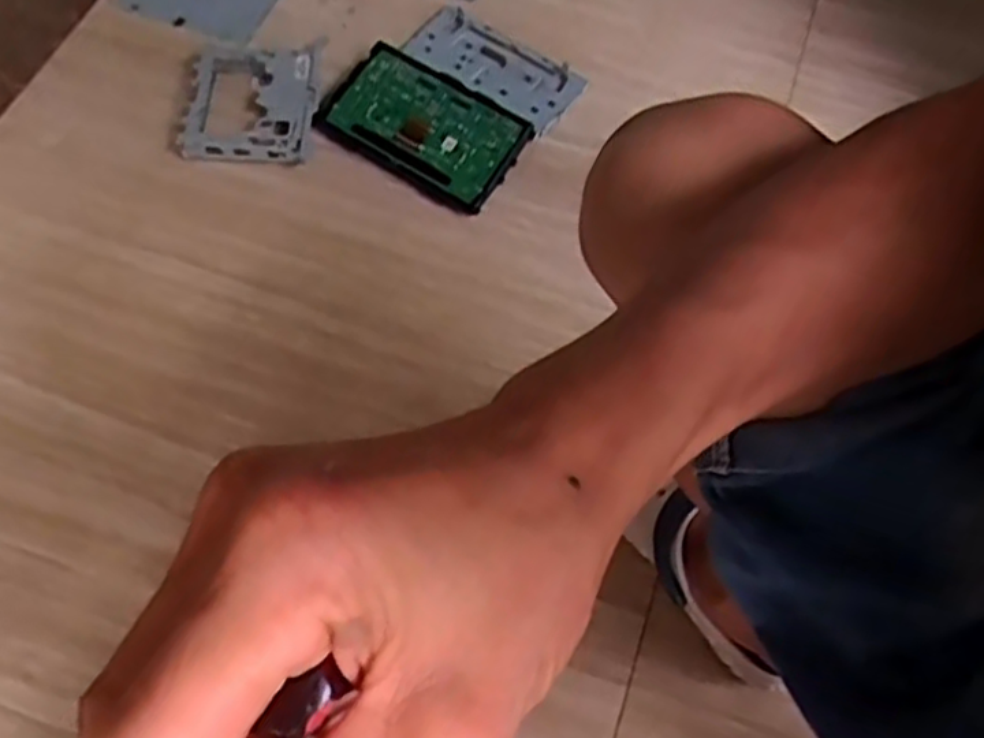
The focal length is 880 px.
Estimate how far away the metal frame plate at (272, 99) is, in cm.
90.0
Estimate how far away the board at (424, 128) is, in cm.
89.3
